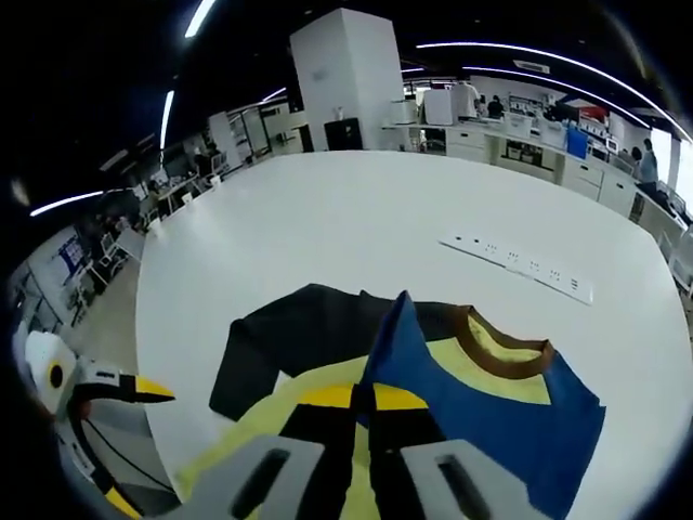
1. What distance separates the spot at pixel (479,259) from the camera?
Looks like 335 mm.
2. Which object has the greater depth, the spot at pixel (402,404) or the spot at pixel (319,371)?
That's the spot at pixel (319,371).
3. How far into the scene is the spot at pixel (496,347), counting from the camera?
Somewhere near 216 mm.
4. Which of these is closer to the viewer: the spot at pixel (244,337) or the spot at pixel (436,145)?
The spot at pixel (244,337) sits closer.
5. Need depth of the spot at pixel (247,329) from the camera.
285 mm from the camera.
